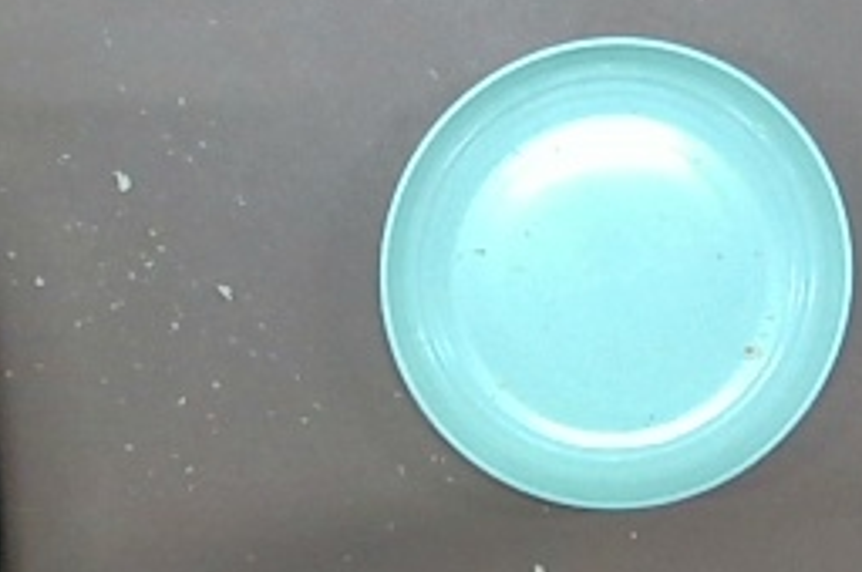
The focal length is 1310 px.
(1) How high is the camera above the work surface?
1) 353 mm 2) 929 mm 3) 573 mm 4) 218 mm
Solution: 3
